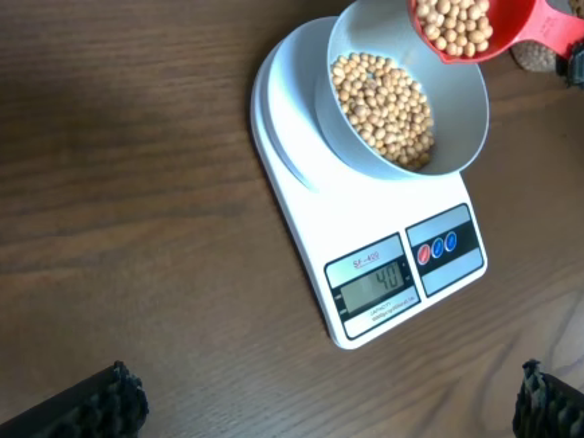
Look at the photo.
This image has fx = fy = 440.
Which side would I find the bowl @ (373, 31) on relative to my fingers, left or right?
Relative to the gripper, the bowl @ (373, 31) is on the right.
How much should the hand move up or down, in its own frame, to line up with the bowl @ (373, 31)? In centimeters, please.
The up/down move of the end effector in its own frame that lines it up with the bowl @ (373, 31) is 7.0 cm up.
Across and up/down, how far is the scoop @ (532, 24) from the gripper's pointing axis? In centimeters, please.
The in-plane displacement from the gripper axis to the scoop @ (532, 24) amounts to 10.2 cm right and 7.4 cm up.
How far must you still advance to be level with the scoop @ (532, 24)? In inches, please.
The remaining forward travel before the fingers are even with the scoop @ (532, 24) is 7.0 in.
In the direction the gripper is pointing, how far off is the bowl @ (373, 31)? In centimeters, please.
In the pointing direction, the distance still to close between the jaws and the bowl @ (373, 31) is 25.8 cm.
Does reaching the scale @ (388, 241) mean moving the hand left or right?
Relative to my fingers, the scale @ (388, 241) is on my right.
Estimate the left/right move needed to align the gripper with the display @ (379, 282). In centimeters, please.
Lining my fingers up with the display @ (379, 282) takes a sideways move of 3.3 cm right.
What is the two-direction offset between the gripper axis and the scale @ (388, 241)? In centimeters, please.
The alignment correction needed for the scale @ (388, 241) in gripper coordinates is 4.0 cm right and 6.7 cm down.
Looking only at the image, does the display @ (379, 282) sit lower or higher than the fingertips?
The display @ (379, 282) is higher in the image.
